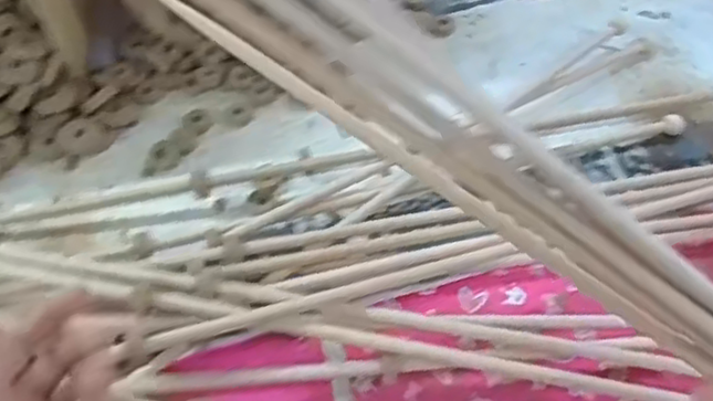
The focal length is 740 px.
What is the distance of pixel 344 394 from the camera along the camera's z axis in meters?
0.555

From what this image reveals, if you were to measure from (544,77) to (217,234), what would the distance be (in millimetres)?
344

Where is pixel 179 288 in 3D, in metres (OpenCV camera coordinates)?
(-0.116, 0.056, 0.540)

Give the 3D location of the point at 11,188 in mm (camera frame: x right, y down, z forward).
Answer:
(-286, -16, 681)

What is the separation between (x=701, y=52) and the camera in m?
0.711

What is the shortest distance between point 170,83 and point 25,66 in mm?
124

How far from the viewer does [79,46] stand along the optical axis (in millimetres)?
690

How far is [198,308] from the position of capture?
0.540 meters

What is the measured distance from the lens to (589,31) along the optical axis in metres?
0.737

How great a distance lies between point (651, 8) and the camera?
743 millimetres

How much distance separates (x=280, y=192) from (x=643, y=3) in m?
0.433

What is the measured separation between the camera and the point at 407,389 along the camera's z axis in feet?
1.826

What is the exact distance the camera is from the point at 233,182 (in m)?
0.643

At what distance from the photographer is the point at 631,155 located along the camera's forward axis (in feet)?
2.127

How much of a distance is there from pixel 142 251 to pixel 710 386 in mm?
434

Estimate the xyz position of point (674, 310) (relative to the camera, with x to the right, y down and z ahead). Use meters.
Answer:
(0.159, 0.054, 0.359)
